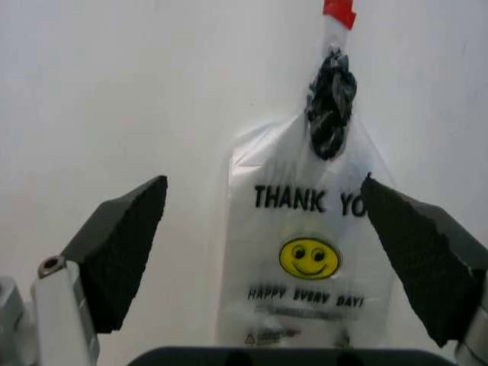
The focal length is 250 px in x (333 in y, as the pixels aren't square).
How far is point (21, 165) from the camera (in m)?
0.362
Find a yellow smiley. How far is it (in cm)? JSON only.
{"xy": [307, 258], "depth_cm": 45.2}
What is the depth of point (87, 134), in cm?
37.1
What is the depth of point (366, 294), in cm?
46.3
